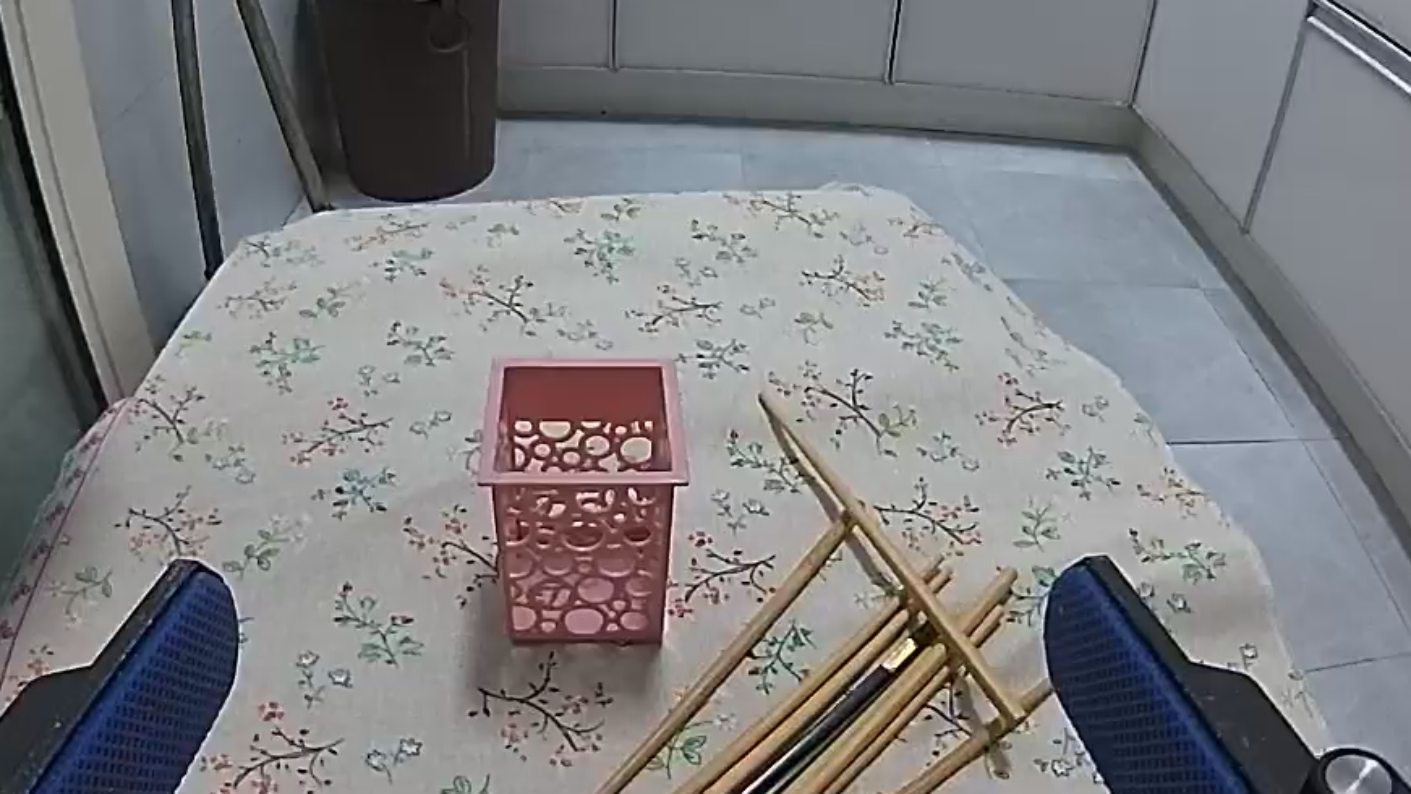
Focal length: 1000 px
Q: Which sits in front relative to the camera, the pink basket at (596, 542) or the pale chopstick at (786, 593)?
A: The pink basket
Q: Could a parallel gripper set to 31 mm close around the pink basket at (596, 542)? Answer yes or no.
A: No
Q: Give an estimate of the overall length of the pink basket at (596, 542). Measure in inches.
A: 4.8 in
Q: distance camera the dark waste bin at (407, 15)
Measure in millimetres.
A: 1133 mm
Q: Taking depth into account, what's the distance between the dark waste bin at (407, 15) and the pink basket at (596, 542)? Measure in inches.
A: 35.5 in
